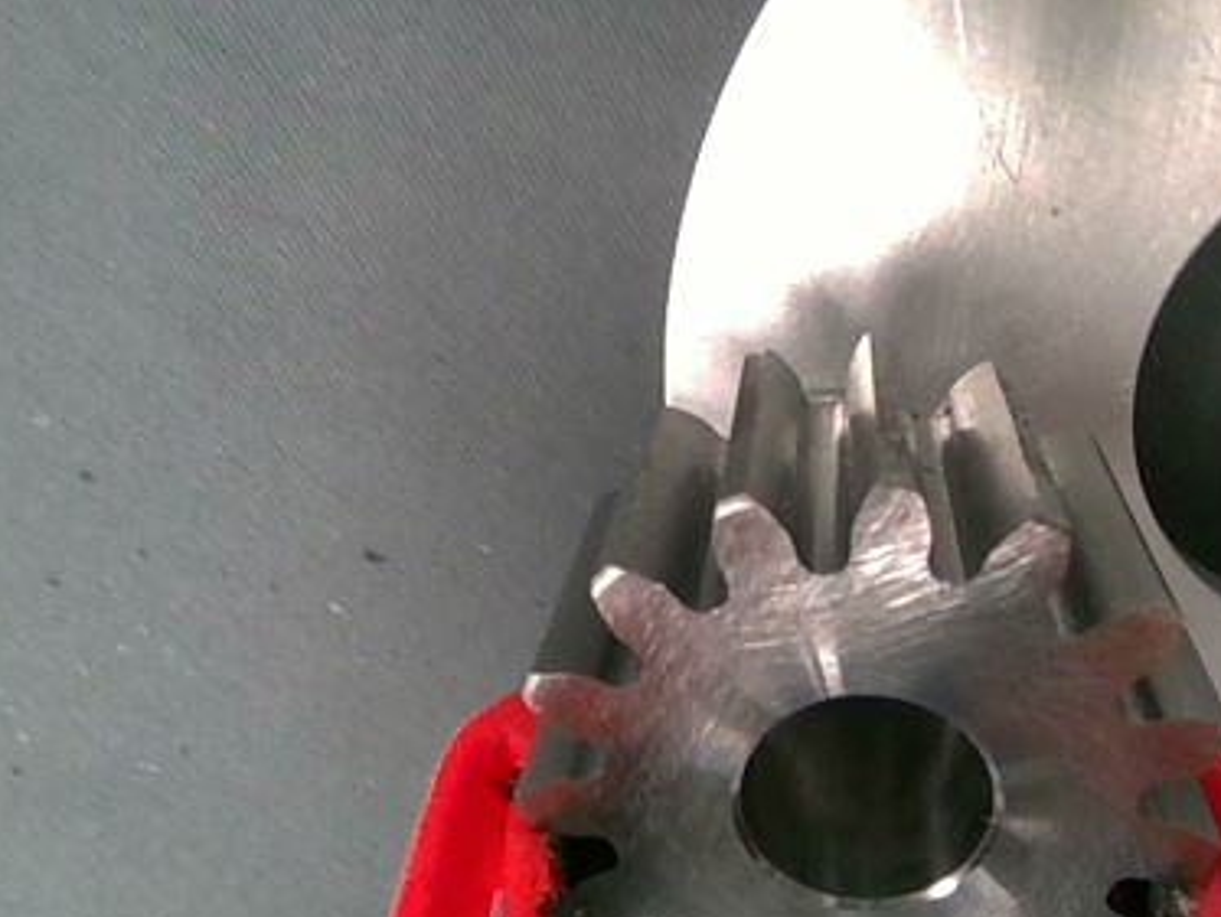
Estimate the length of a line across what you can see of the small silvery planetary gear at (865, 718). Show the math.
True size ~ 3.6 cm
Endpoints: (595, 916), (1069, 570)
Size in pixels = sqrt((1069 - 595)**2 + (916 - 570)**2) = 587 px
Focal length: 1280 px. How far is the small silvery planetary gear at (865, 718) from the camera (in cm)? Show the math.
Depth = focal length * true size / size in pixels = 1280 * 3.6 / 587 = 7.9 cm
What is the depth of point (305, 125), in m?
0.116
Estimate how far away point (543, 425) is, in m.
0.125
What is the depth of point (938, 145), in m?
0.107
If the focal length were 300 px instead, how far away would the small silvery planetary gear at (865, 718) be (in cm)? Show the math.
Depth = focal length * true size / size in pixels = 300 * 3.6 / 587 = 1.8 cm
